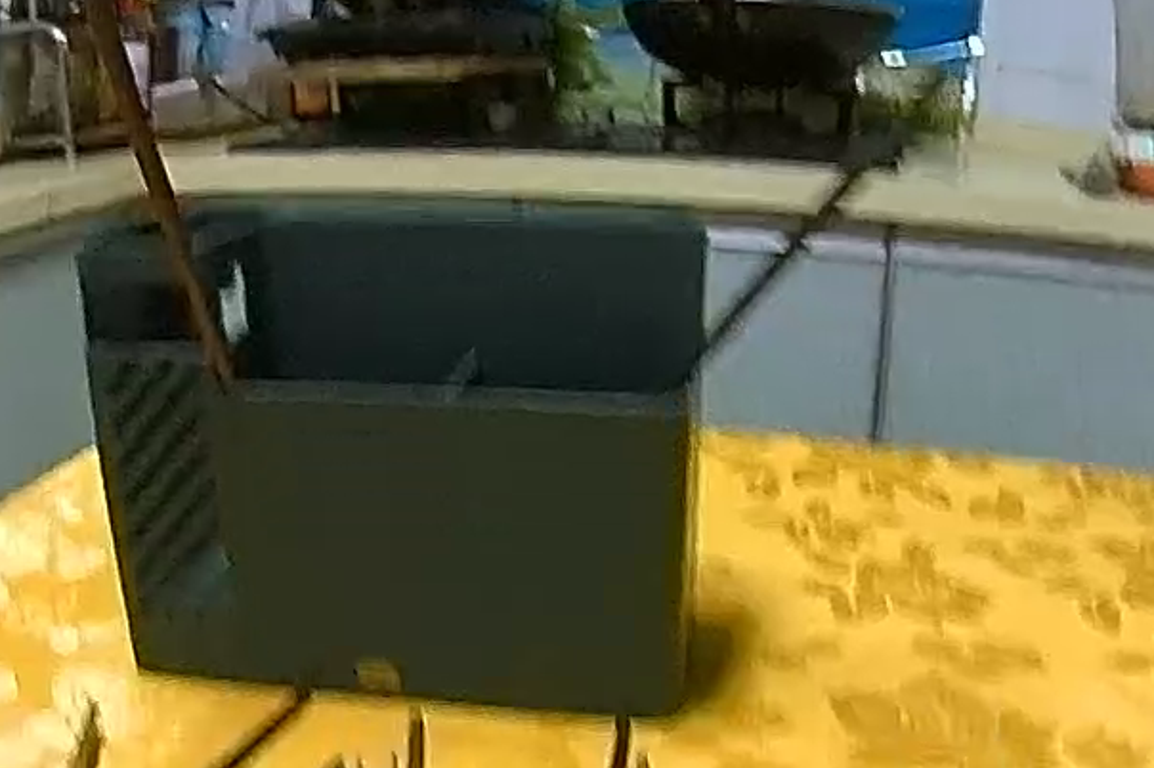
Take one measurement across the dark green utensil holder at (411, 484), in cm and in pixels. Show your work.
Actual span ≈ 17.1 cm
Edges: (378, 694), (395, 202)
Span in the image = √((395 − 378)² + (694 − 202)²) = 492 px
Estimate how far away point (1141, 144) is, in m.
1.349
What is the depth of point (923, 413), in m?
1.125
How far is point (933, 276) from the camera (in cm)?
106.7
